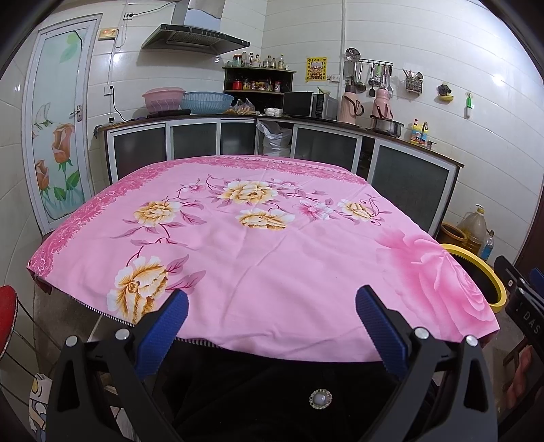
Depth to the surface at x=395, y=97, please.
~1.38 metres
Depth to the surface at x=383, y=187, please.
~1.34 metres
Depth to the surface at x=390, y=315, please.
~0.07 metres
